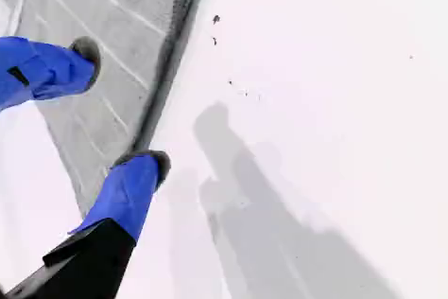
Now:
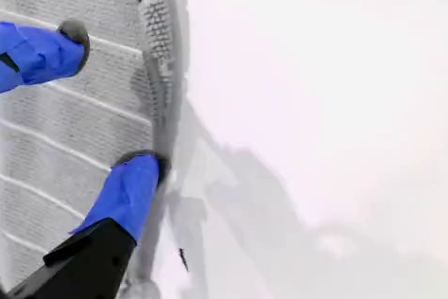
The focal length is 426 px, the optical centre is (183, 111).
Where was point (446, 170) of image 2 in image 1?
out of view
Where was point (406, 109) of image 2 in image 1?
out of view
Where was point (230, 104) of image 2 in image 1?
out of view
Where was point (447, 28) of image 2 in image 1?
out of view
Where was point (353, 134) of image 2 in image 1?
out of view
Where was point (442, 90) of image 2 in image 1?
out of view
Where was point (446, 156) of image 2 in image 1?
out of view
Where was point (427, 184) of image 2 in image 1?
out of view
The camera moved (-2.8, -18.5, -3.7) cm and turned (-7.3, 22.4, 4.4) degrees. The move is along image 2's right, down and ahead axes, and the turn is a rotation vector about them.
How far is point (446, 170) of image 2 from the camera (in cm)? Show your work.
Match in image 1: out of view, so can't triangulate
Depth by eye ≈ 12.8 cm
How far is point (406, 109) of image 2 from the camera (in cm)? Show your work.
Match in image 1: out of view, so can't triangulate
Depth by eye ≈ 13.1 cm
